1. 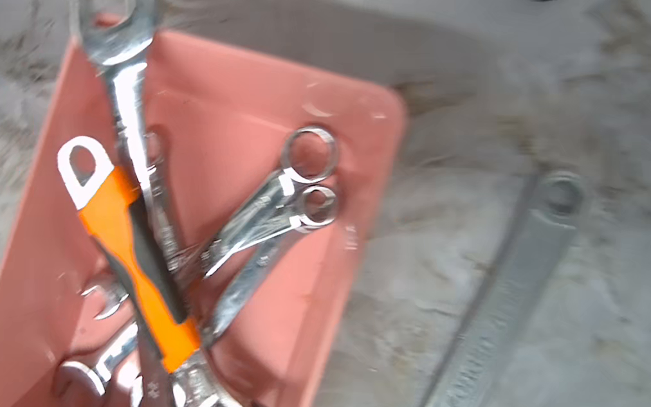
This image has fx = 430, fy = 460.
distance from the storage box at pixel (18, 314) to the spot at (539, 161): 28.4 centimetres
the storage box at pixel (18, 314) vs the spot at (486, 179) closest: the storage box at pixel (18, 314)
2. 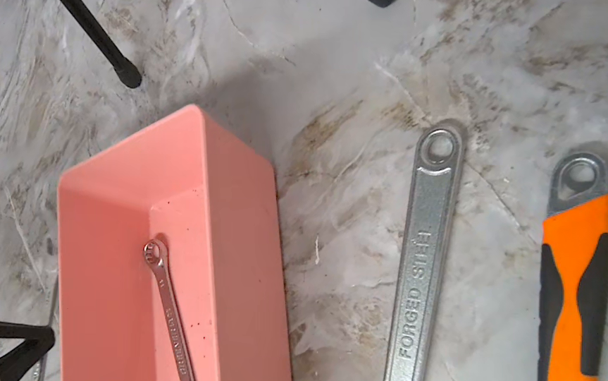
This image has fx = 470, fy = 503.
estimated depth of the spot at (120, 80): 48.0 centimetres
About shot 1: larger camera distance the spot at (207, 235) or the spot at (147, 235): the spot at (207, 235)
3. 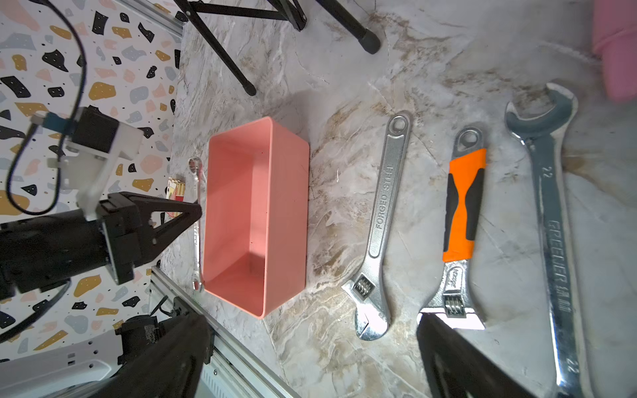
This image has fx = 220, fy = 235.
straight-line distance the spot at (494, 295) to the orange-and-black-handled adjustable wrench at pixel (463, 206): 7.8 centimetres
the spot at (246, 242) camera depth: 39.6 centimetres
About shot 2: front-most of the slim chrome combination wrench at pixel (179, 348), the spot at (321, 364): the spot at (321, 364)
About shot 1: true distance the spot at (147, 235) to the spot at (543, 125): 21.3 centimetres
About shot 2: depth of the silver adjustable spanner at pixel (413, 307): 27.3 centimetres
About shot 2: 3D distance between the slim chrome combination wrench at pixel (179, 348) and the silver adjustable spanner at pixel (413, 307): 19.6 centimetres
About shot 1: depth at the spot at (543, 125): 26.8 centimetres
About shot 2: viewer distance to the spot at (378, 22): 33.2 centimetres
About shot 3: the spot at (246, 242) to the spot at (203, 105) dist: 37.8 centimetres
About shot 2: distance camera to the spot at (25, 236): 54.0 centimetres
